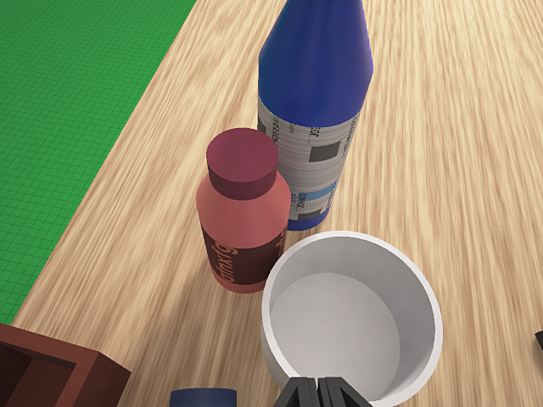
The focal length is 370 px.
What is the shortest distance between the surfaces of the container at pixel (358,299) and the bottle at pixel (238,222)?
0.5 centimeters
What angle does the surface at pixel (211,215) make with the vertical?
26 deg
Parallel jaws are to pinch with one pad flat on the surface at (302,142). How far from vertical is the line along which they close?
90 deg
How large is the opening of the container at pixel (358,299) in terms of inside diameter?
7.7 centimeters
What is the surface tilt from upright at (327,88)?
23 deg
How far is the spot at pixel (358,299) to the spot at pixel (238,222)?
10.4 centimeters
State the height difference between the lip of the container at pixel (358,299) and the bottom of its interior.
4.7 centimeters
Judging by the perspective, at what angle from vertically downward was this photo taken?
34 deg
